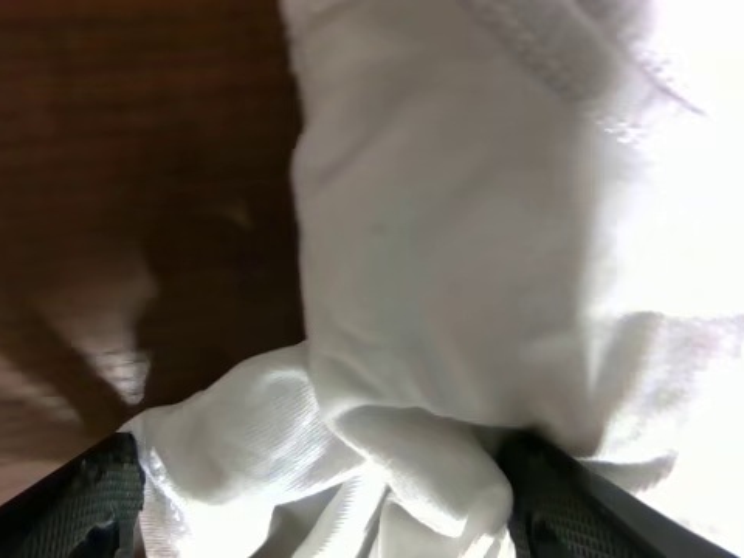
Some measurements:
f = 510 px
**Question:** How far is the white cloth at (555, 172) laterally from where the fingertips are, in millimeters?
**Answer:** 40 to the right

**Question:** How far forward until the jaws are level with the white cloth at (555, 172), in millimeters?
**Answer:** 13

